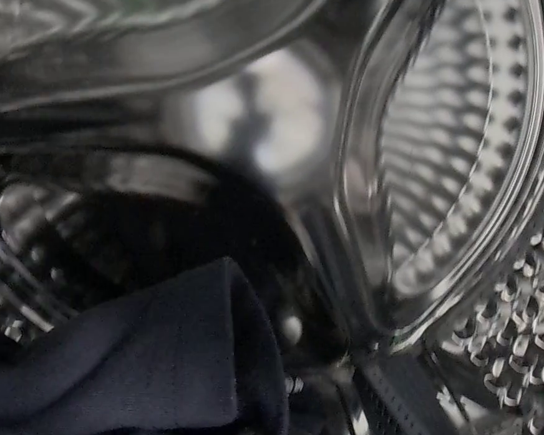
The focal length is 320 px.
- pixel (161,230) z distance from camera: 22.9 cm
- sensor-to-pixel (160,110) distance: 17.6 cm
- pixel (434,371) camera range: 24.8 cm
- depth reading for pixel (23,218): 22.0 cm
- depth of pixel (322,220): 21.8 cm
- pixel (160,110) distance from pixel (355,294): 19.8 cm
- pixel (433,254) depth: 27.9 cm
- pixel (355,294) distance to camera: 25.6 cm
